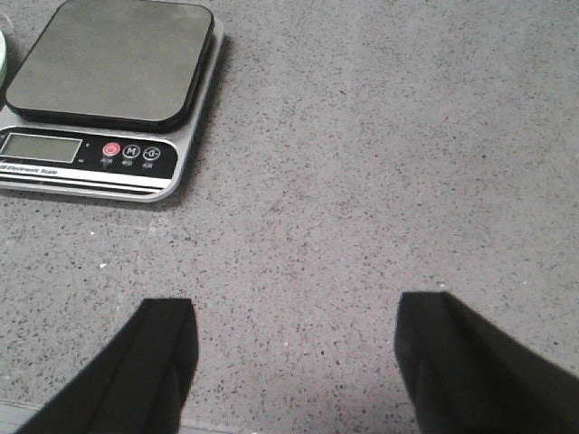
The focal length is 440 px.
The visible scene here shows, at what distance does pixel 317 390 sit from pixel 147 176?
17.7 cm

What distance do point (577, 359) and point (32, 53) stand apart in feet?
1.431

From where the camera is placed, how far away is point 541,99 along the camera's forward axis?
0.386 metres

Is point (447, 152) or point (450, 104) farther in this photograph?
point (450, 104)

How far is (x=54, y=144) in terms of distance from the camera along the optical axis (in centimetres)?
32.1

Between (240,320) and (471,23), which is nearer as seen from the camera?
(240,320)

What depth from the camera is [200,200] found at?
323 millimetres

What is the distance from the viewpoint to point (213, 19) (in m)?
0.385

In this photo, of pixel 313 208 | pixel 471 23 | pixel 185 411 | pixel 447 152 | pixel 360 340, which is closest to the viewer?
pixel 185 411

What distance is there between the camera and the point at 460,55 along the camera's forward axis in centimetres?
41.8

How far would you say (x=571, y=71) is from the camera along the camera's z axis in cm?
40.8

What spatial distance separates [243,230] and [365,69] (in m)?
0.199

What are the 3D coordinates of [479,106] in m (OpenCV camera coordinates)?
(0.164, -0.085, 0.381)

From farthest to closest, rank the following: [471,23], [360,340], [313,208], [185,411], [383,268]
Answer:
[471,23] > [313,208] > [383,268] > [360,340] > [185,411]

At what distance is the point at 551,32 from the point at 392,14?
15.5cm

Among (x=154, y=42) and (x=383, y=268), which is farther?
(x=154, y=42)

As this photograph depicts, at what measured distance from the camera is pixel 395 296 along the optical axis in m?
0.284

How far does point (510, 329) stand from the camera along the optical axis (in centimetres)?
27.4

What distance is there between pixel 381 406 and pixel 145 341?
198 mm

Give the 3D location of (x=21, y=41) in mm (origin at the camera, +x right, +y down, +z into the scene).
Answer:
(-247, -154, 418)

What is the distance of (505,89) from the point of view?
393mm

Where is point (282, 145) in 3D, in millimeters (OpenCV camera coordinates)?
(-3, -49, 353)

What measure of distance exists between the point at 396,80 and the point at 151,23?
21.7 centimetres
